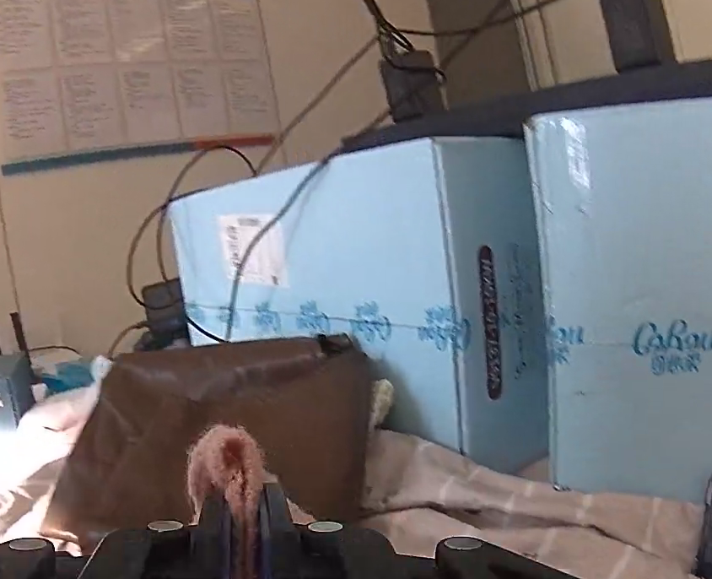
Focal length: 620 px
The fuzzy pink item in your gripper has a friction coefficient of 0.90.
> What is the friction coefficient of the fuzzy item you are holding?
It is 0.90
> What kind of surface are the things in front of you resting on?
A cloth-covered surface, like a bed
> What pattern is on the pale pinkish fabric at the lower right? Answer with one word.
Stripes
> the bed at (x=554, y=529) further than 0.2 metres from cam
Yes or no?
Yes.
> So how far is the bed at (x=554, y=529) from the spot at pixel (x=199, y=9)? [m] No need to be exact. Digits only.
2.5
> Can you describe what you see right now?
My gripper is holding a fuzzy pink item in front of a brown leather-like object, with two large light blue boxes, some dark cables and a wall chart behind it.
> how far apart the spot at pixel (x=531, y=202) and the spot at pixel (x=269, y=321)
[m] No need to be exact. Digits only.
0.3
